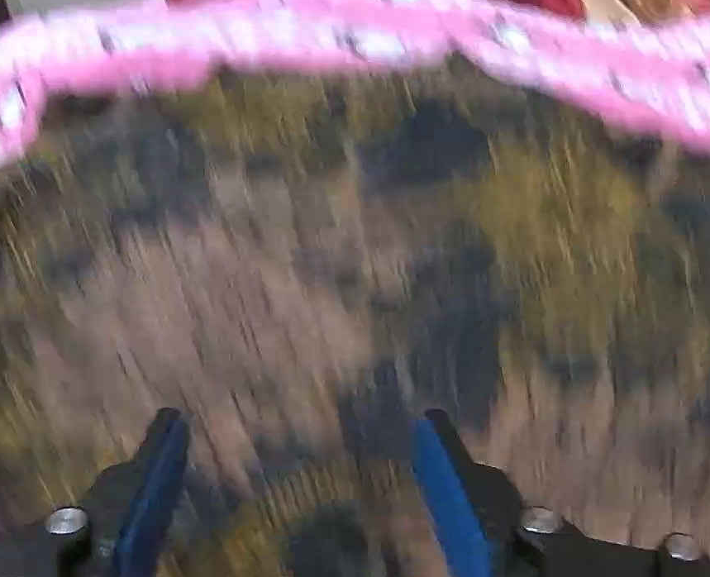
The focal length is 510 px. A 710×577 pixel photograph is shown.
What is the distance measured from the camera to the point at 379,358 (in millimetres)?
189

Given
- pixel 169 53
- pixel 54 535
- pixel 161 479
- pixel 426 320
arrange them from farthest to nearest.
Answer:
pixel 169 53 → pixel 426 320 → pixel 161 479 → pixel 54 535

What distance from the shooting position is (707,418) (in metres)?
0.15

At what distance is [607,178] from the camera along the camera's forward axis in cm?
22.1

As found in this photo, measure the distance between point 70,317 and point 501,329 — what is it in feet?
0.61

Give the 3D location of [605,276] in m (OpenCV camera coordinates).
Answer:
(0.104, -0.005, 0.194)

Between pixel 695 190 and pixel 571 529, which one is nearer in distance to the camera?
pixel 571 529

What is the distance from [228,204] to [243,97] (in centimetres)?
7.8

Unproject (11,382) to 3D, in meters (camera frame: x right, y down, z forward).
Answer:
(-0.153, 0.043, 0.190)

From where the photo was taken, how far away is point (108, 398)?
7.27 inches

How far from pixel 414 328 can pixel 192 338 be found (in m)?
0.09

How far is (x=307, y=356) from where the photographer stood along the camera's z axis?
0.19 m

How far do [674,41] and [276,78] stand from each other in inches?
15.13

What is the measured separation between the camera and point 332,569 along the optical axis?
0.14 m

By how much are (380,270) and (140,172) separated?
0.16m

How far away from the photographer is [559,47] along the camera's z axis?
13.74 inches

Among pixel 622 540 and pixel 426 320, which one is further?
pixel 426 320

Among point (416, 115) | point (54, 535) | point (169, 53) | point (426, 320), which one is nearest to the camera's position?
point (54, 535)

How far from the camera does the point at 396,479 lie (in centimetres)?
16.2

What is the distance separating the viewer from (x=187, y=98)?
0.952 feet

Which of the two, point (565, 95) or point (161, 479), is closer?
point (161, 479)

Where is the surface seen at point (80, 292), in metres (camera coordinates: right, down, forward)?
(-0.130, 0.002, 0.218)

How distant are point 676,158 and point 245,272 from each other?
224 mm
